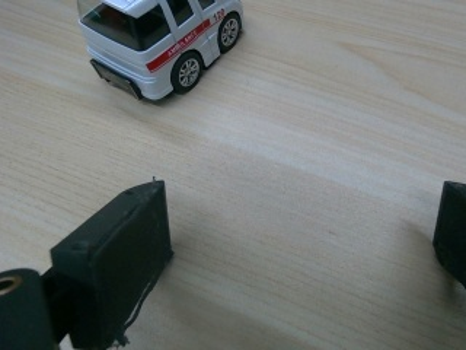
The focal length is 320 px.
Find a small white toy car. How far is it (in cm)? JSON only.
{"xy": [158, 40], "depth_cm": 11.0}
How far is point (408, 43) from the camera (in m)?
0.146
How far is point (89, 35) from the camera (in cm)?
11.4
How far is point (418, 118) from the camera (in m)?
0.124
